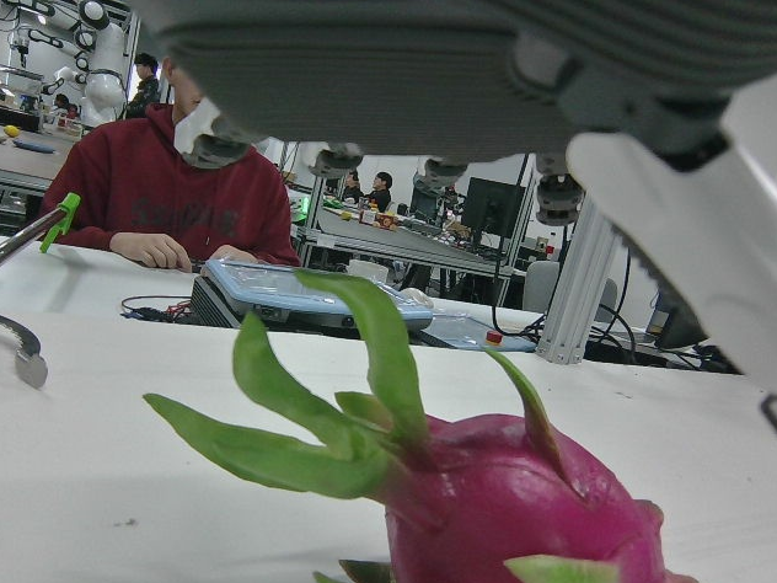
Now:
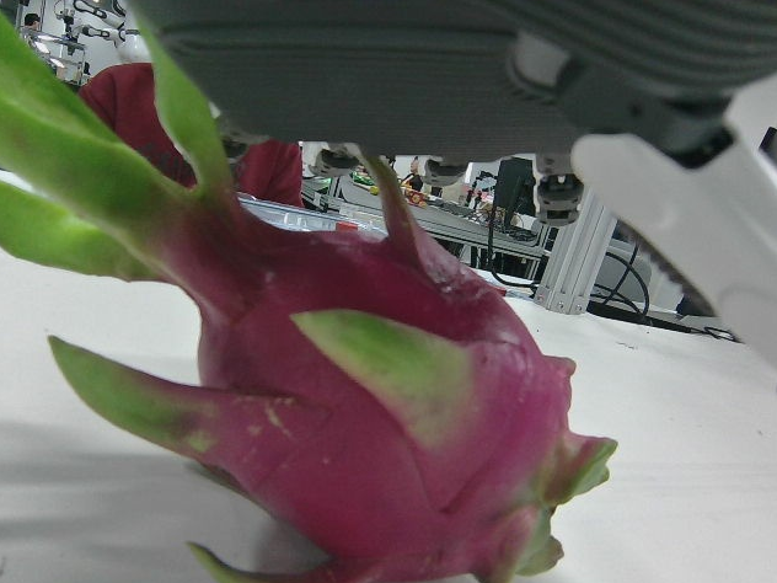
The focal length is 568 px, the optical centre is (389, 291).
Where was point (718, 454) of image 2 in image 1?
[723, 509]
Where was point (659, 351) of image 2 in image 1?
[651, 396]
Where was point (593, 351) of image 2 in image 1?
[598, 406]
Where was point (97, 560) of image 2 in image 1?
out of view
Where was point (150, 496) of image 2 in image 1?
out of view
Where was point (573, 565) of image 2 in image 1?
out of view
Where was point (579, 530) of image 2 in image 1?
out of view
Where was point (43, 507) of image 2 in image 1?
out of view
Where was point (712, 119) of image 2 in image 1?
on the gripper
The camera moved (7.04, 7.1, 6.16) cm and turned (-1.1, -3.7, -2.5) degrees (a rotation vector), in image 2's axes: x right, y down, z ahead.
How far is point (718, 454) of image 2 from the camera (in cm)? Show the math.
Match in image 1: (723, 509)
Lens distortion: small
Corrected for the turn = (723, 509) rotated by (1.1, 3.7, 2.5) degrees = (761, 521)
Parallax in y = 521 − 454 = 67 px
Pixels from centre = 521 − 291 = 230 px
Depth = (focal length × move down − pixels from centre × move ahead) ÷ parallax = (568 × 7.1 − 230 × 6.16) ÷ 67 = (4032.8 − 1416.8) ÷ 67 = 2616 ÷ 67 = 39.0 cm
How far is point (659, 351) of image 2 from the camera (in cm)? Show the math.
Match in image 1: (651, 396)
Lens distortion: small
Corrected for the turn = (651, 396) rotated by (1.1, 3.7, 2.5) degrees = (691, 400)
Parallax in y = 400 − 351 = 49 px
Pixels from centre = 400 − 291 = 109 px
Depth = (focal length × move down − pixels from centre × move ahead) ÷ parallax = (568 × 7.1 − 109 × 6.16) ÷ 49 = (4032.8 − 671.44) ÷ 49 = 3361.36 ÷ 49 = 68.6 cm
